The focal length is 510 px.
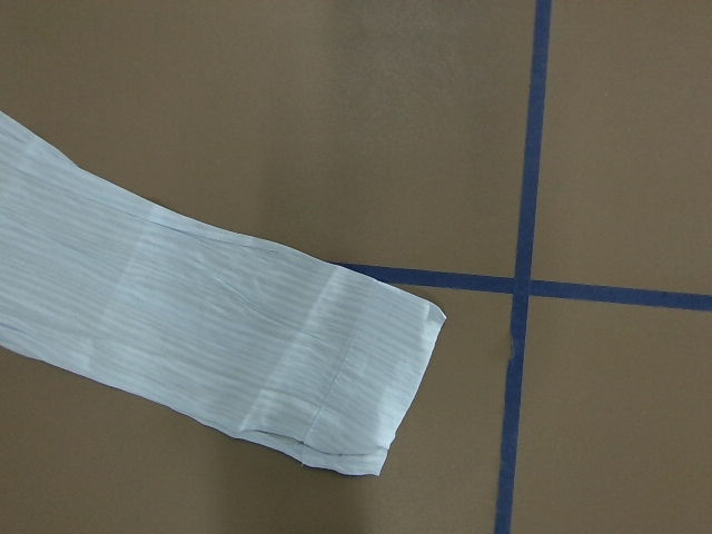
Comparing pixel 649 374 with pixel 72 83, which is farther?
pixel 72 83

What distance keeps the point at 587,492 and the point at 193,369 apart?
25.7cm

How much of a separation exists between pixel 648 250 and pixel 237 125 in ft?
0.892

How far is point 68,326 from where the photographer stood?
33.0cm

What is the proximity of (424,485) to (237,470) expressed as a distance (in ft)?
0.386

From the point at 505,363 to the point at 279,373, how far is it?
14.1cm

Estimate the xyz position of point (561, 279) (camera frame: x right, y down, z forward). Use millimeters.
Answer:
(127, 9, 322)

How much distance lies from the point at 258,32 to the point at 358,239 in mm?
151

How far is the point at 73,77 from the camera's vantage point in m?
0.339

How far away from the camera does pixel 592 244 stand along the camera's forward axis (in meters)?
0.322

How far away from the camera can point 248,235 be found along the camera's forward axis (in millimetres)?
330

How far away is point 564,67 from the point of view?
32.7cm

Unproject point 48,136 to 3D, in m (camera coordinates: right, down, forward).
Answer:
(-0.204, -0.085, 0.338)

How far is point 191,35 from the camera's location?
33.7cm

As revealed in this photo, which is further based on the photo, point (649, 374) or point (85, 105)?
point (85, 105)

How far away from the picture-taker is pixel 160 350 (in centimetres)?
32.8

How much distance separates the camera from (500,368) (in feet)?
1.052

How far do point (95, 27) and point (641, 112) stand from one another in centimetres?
35.9

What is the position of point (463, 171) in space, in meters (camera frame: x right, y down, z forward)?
(0.067, -0.059, 0.327)

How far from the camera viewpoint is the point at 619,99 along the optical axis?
0.325m
